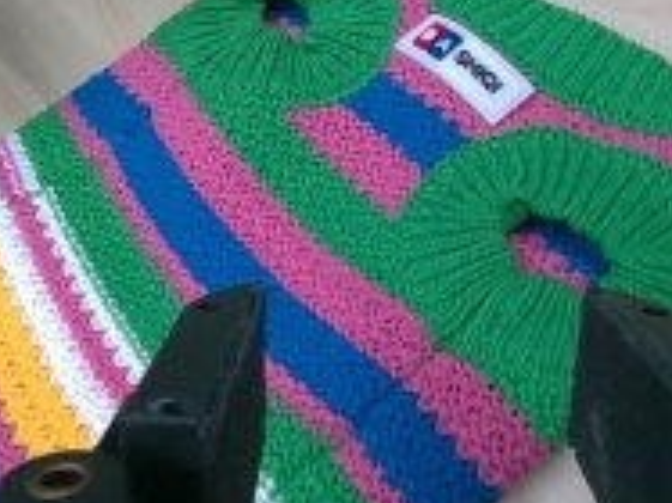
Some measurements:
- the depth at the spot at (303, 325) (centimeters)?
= 17.1
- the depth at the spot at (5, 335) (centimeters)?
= 18.9
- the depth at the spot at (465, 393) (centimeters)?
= 15.5
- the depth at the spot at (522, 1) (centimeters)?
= 20.5
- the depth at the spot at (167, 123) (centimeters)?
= 20.7
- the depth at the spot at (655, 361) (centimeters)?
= 8.0
